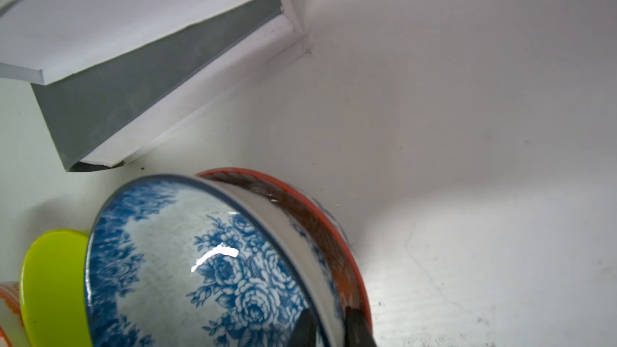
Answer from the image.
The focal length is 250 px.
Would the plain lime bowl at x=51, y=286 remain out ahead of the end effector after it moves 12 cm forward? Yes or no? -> No.
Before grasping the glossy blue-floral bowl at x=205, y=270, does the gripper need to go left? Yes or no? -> Yes.
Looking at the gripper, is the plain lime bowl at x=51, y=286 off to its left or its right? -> Left.
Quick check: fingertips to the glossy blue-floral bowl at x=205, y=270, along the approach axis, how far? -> 0.027 m.
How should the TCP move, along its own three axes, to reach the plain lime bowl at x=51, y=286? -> 0.181 m left, 0.042 m down and 0.052 m forward.
